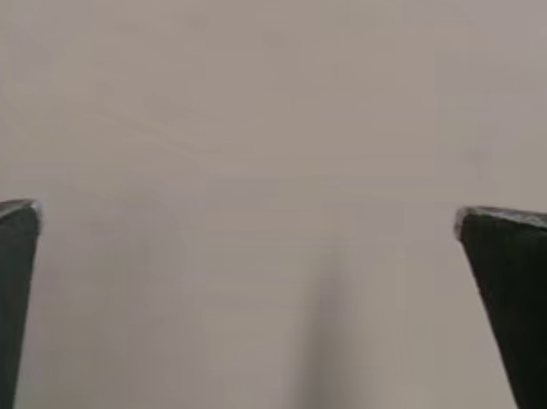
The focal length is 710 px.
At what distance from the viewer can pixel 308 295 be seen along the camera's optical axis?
144 mm

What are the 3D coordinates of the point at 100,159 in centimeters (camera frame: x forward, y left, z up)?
(12.4, 3.1, 0.8)

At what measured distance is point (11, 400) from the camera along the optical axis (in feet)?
0.273

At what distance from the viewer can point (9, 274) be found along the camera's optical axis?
85 mm

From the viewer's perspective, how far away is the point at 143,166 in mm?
129

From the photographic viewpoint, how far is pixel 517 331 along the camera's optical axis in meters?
0.090

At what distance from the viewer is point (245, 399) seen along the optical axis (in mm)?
127

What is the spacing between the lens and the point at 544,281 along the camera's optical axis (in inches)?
3.28

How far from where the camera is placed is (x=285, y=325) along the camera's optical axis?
13.9cm

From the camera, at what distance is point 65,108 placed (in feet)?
0.403
